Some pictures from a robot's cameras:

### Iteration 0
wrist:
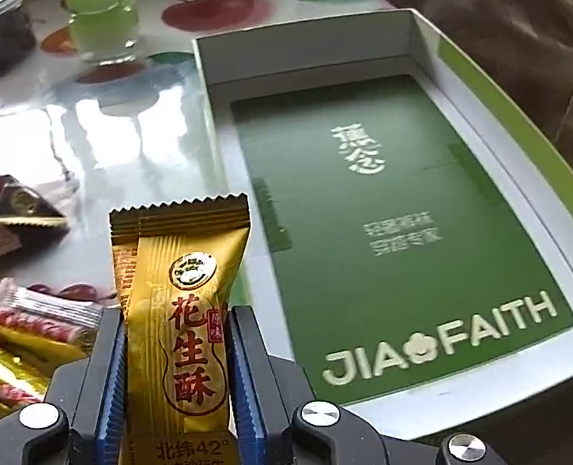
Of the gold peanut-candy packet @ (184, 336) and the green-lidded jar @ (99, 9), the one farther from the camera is the green-lidded jar.
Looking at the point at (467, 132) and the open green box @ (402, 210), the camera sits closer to the open green box @ (402, 210).
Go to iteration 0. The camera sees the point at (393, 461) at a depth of 7.6 cm.

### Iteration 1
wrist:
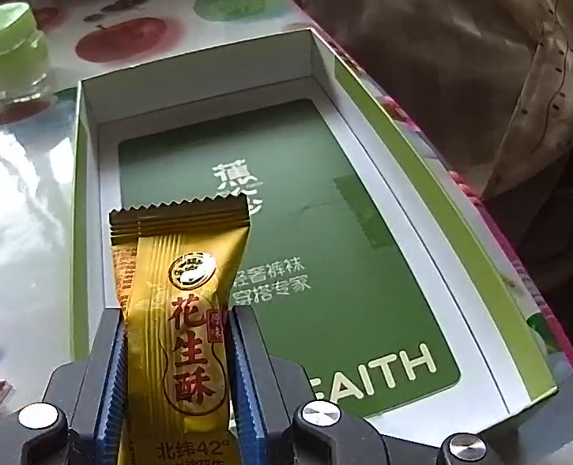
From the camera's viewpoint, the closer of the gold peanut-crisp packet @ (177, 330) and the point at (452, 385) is the gold peanut-crisp packet @ (177, 330).

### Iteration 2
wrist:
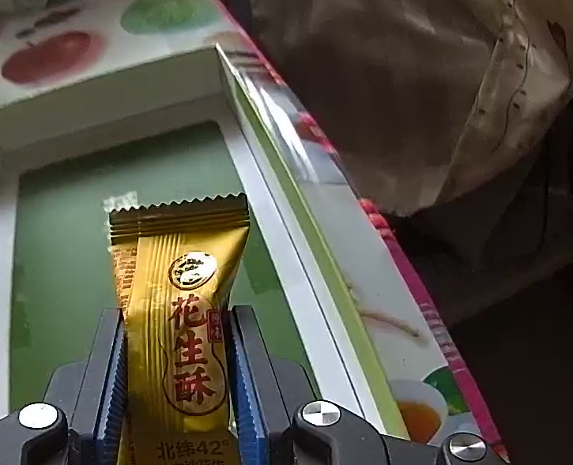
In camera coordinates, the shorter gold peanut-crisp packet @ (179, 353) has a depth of 10.2 cm.
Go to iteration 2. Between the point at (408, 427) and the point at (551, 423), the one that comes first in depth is the point at (408, 427).
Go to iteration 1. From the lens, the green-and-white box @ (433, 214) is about 19.9 cm away.
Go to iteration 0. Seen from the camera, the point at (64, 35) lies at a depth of 37.7 cm.
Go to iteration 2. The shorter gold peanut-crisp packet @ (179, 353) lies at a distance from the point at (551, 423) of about 72.4 cm.
